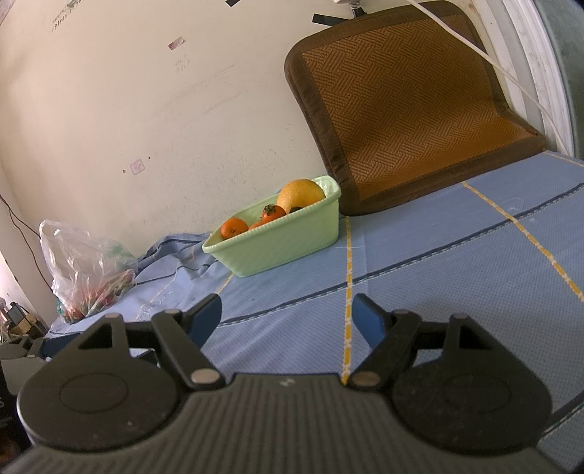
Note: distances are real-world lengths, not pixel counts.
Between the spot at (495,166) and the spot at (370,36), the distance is 26.7 centimetres.
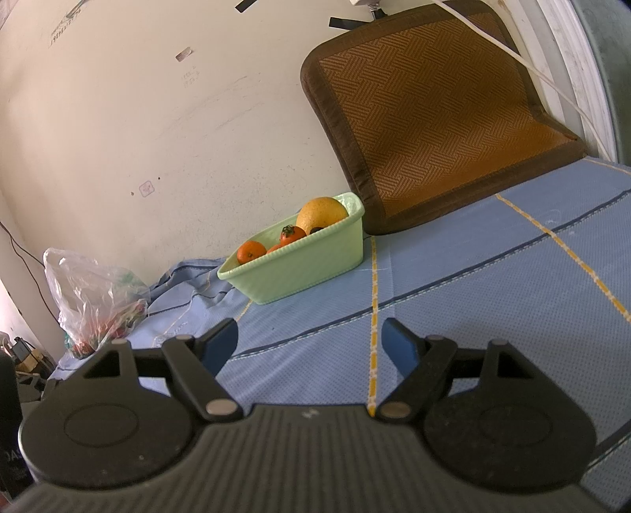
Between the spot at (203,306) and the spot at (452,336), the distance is 33.3 centimetres.
